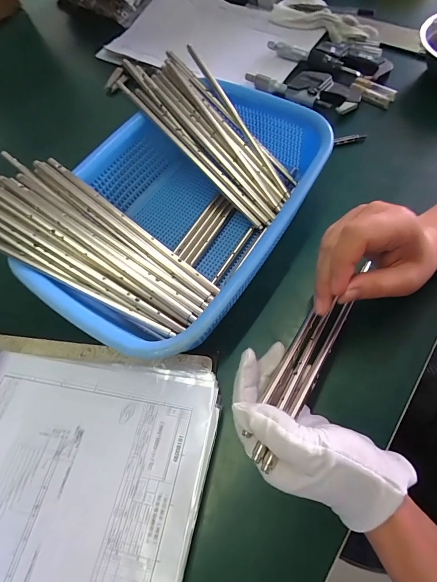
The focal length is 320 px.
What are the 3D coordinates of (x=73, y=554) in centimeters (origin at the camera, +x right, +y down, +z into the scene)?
(-9.9, 18.7, 25.3)

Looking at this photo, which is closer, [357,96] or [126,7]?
[357,96]

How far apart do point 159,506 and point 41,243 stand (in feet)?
0.754

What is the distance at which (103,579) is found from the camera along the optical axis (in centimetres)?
24.2

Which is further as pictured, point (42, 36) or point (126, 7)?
point (42, 36)

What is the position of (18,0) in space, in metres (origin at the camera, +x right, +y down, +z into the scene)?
(-0.348, -0.521, 0.599)

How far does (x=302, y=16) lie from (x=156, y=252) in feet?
1.500

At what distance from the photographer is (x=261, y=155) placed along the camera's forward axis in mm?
334

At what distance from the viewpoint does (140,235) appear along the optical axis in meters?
0.312

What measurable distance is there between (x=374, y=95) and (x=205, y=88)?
22.3 centimetres

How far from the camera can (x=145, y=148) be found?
36.9 cm

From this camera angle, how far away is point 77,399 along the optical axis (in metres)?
0.301

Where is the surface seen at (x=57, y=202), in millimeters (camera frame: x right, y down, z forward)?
(-141, -82, 307)

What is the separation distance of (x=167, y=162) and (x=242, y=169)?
108mm

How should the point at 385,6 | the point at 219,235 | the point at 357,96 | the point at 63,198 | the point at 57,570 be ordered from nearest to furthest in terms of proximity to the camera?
1. the point at 57,570
2. the point at 63,198
3. the point at 219,235
4. the point at 357,96
5. the point at 385,6

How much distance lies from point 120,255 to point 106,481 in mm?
183

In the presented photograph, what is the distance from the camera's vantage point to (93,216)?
311mm

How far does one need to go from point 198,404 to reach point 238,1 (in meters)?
0.637

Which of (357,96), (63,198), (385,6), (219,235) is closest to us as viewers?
(63,198)

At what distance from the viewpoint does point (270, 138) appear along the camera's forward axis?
357 mm

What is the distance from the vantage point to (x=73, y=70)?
0.715 metres

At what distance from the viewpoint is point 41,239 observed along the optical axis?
11.41 inches

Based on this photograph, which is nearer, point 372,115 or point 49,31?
point 372,115
